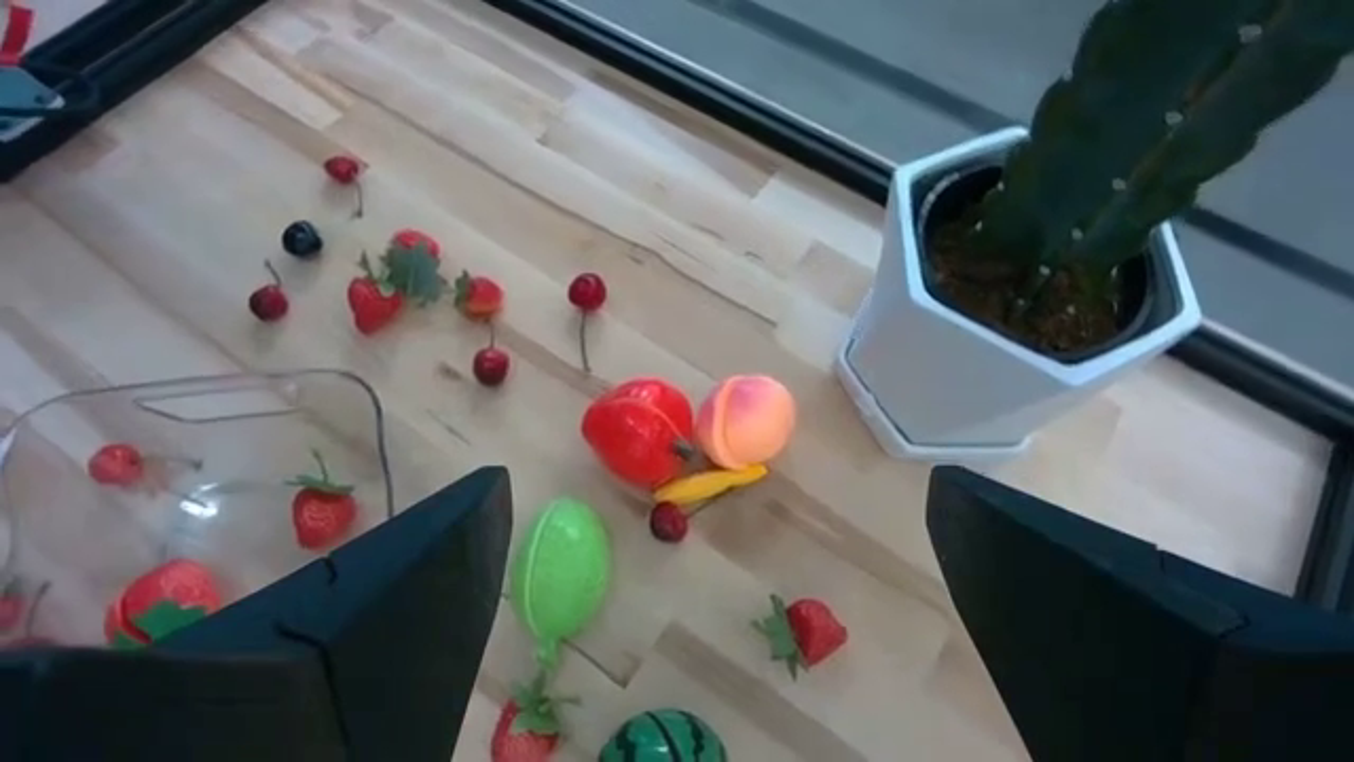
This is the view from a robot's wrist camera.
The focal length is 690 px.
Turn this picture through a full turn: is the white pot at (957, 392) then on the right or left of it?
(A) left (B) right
B

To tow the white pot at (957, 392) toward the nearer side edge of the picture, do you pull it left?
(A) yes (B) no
B

